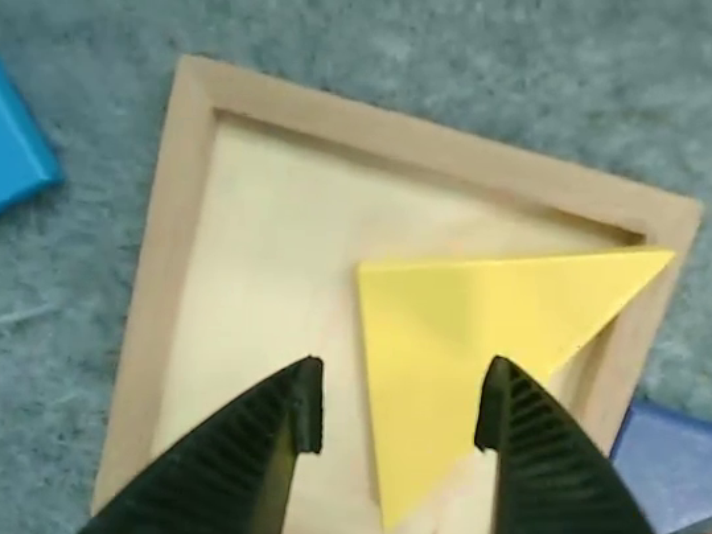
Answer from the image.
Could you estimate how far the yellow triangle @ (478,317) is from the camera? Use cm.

Close to 13.9 cm.

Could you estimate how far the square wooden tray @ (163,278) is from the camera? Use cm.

Close to 14.9 cm.

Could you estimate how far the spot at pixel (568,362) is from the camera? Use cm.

Close to 14.3 cm.

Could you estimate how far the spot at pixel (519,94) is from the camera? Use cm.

Close to 13.7 cm.

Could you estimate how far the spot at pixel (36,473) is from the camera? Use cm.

Close to 16.9 cm.

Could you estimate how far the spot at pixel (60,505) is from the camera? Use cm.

Close to 17.0 cm.

